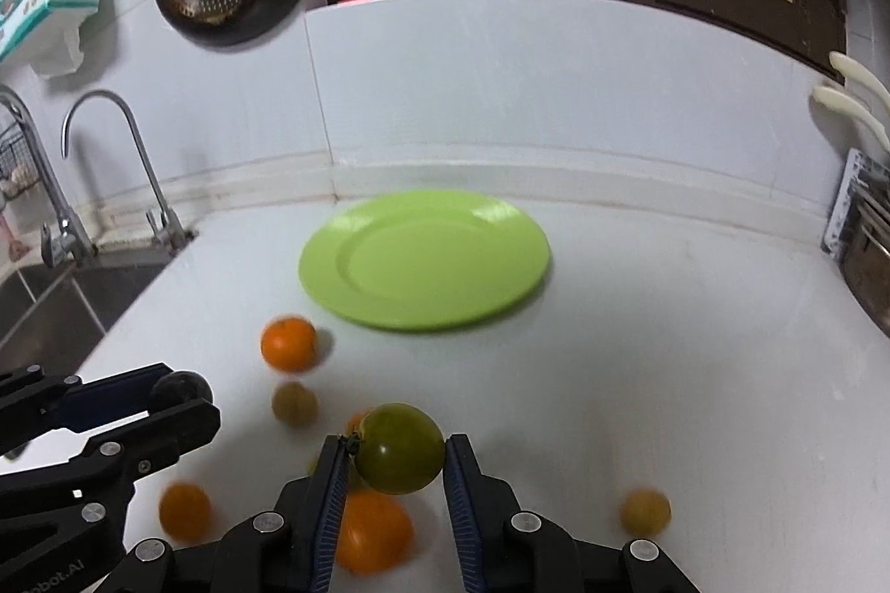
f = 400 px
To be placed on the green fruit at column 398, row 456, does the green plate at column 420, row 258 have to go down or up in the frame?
Down

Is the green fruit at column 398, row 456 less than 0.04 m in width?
Yes

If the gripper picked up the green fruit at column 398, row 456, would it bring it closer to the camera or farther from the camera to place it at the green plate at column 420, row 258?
Farther

